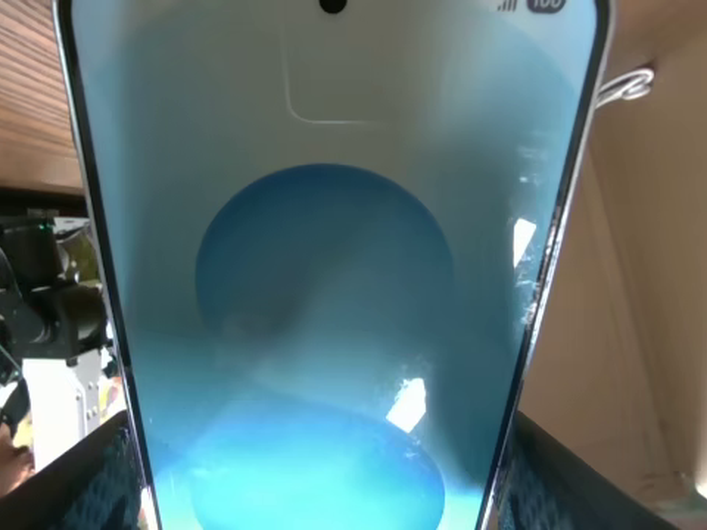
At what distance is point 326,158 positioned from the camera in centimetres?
6.6

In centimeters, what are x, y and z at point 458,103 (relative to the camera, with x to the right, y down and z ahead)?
(1.4, -2.1, 6.4)

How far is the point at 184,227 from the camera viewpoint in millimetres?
69

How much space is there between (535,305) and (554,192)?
0.73 inches

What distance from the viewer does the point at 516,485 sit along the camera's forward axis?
0.287 feet

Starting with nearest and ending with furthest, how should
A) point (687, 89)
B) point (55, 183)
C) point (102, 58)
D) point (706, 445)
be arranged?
point (102, 58) → point (55, 183) → point (687, 89) → point (706, 445)

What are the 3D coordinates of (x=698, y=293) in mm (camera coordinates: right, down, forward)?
(511, 43, 734)

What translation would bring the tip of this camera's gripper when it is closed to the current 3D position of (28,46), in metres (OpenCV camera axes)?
(-0.151, -0.140, 0.126)

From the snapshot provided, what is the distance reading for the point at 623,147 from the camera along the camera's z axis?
0.81m

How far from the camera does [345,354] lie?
8.0 centimetres

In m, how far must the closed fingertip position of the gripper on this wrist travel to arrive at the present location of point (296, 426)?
0.01

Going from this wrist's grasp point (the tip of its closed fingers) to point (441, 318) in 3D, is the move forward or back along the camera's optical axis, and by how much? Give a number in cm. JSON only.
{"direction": "back", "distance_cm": 1.7}

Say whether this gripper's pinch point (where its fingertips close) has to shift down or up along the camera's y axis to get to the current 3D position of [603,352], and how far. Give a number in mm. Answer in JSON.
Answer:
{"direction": "down", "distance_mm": 135}

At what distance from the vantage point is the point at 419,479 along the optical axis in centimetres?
9.2

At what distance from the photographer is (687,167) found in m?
0.67

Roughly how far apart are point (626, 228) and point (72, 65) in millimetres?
968

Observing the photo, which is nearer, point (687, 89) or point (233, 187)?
point (233, 187)

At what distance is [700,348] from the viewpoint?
773 mm

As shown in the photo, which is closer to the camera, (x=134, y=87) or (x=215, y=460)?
(x=134, y=87)

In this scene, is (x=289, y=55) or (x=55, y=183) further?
(x=55, y=183)

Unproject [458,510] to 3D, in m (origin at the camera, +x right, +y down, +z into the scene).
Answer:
(0.021, 0.049, 0.095)

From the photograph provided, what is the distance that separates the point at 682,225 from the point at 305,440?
801 millimetres

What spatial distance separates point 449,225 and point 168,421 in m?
0.06

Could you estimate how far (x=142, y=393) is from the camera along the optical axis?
8.0 centimetres

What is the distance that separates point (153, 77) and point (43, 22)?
0.20m

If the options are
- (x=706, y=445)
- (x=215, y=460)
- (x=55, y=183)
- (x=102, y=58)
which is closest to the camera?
(x=102, y=58)

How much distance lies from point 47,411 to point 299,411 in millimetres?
475
